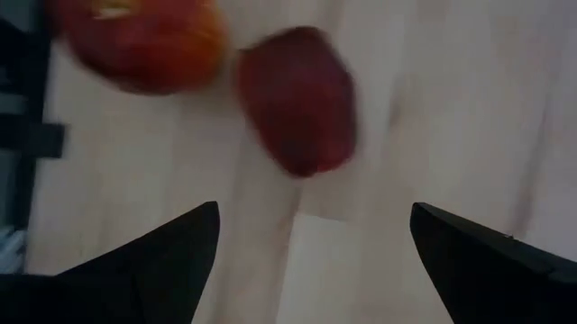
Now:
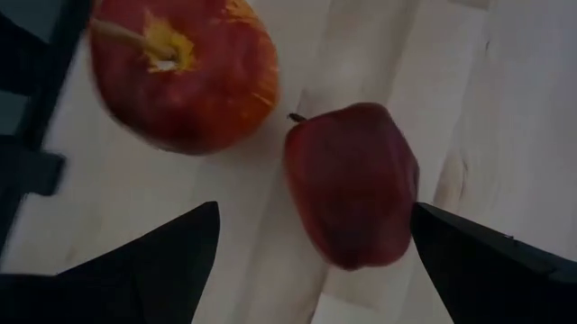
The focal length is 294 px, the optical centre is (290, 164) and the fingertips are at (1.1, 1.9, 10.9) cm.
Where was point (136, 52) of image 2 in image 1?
[87, 4]
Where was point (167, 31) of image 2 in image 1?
out of view
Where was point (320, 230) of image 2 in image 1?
[272, 144]
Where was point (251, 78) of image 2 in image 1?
[186, 14]
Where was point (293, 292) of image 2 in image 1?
[271, 214]
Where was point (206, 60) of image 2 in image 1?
[144, 2]
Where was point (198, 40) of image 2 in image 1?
out of view
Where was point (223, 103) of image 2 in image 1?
[166, 39]
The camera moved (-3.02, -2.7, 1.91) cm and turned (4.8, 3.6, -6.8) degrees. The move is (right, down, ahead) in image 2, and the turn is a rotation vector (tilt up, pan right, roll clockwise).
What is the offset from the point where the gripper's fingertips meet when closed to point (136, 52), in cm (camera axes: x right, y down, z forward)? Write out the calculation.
Match in image 1: (87, 4)
Lens distortion: small
Without the rotation = (87, 4) rotated by (-4.8, -3.6, 6.8) degrees = (88, 5)
Shift in x = 88 − 136 = -48 px
Pixels from centre = 88 − 290 = -202 px
Depth = (focal length × move right − pixels from centre × move ahead) / shift = (294 × (-3.02) − (-202) × 1.91) / (-48) = (-887.88 − (-385.82)) / (-48) = -502.06 / (-48) = 10.5 cm
Right of the camera = (x − centre x) × depth / focal length = (136 − 290) × 10.5 / 294 = -5.5 cm
Down from the camera = (y − centre y) × depth / focal length = (52 − 164) × 10.5 / 294 = -4.0 cm
From the fingertips = (right, down, depth) − fingertips = (-5.5, -4.0, 10.5) − (1.1, 1.9, 10.9) = (-6.6, -5.9, -0.4) cm
Between the fingers? no
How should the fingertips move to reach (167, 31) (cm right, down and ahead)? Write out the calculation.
Match in image 1: out of view, so can't triangulate
Estimated depth ≈ 10.0 cm
Right of the camera = (x − centre x) × depth / focal length = (167 − 290) × 10.0 / 294 = -4.2 cm
Down from the camera = (y − centre y) × depth / focal length = (31 − 164) × 10.0 / 294 = -4.5 cm
From the fingertips = (right, down, depth) − fingertips = (-4.2, -4.5, 10.0) − (1.1, 1.9, 10.9) = (-5.3, -6.4, -0.9) cm
Between the fingers? no
